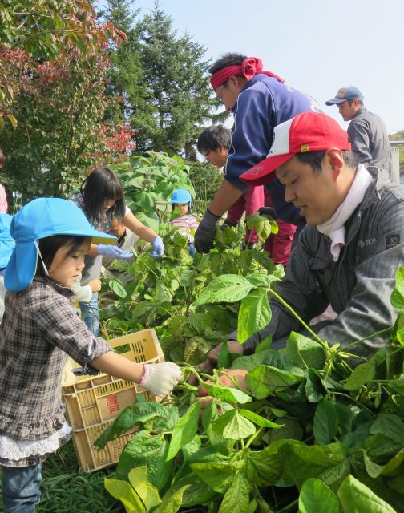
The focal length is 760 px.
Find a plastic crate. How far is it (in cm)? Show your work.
Pixel: (105, 400)
Opposite edges: (81, 467), (139, 331)
Apparent size = √((139 - 81)² + (467 - 331)²) = 148 px
Actual size ≈ 42.0 cm
Depth = focal length × actual size / apparent size = 760 × 42.0 / 148 = 215.7 cm
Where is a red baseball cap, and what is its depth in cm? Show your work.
Pixel: (297, 143)
Opposite edges: (240, 177), (336, 121)
Apparent size = √((336 - 240)² + (177 - 121)²) = 111 px
Actual size ≈ 28.7 cm
Depth = focal length × actual size / apparent size = 760 × 28.7 / 111 = 196.5 cm
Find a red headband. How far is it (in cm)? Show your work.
Pixel: (241, 70)
Opposite edges: (211, 77), (276, 74)
Apparent size = √((276 - 211)² + (77 - 74)²) = 65 px
Actual size ≈ 23.7 cm
Depth = focal length × actual size / apparent size = 760 × 23.7 / 65 = 277.1 cm
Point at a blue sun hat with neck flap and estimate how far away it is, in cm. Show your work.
Pixel: (41, 228)
Opposite edges: (4, 276), (78, 207)
Apparent size = √((78 - 4)² + (276 - 207)²) = 101 px
Actual size ≈ 25.7 cm
Depth = focal length × actual size / apparent size = 760 × 25.7 / 101 = 193.4 cm
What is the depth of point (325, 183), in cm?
195.8
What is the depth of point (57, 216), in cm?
193.2
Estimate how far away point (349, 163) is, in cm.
198.3
